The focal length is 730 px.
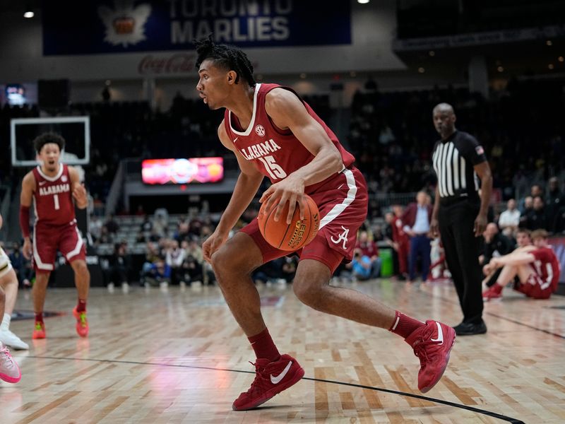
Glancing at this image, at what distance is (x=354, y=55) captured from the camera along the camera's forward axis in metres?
29.4

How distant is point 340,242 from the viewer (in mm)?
3213

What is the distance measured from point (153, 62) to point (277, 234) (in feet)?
92.0

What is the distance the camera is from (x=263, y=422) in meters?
2.95

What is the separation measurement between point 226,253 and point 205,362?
4.88ft

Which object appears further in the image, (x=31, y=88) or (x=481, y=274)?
(x=31, y=88)

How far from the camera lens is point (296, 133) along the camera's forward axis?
123 inches

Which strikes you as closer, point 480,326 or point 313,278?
point 313,278

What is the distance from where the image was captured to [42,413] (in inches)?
125

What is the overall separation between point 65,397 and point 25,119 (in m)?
12.2

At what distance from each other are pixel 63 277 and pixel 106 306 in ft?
19.8

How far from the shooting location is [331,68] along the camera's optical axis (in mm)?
29344

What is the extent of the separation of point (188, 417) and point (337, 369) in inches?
52.2

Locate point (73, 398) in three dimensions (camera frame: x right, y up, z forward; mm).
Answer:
(-998, -890, 3494)

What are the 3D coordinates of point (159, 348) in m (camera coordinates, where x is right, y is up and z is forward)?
(-0.91, -1.01, 5.45)

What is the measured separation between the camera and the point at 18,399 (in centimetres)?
351

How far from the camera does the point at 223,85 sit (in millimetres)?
3336

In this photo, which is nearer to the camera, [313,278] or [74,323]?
[313,278]

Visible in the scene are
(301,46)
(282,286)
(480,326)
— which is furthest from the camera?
(301,46)

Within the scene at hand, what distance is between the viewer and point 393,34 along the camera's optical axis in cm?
2848

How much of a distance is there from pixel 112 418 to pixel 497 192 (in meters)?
18.5

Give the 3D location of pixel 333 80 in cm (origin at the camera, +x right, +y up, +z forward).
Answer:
(212, 545, 3036)

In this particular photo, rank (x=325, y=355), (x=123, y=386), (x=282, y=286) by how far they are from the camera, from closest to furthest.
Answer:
1. (x=123, y=386)
2. (x=325, y=355)
3. (x=282, y=286)
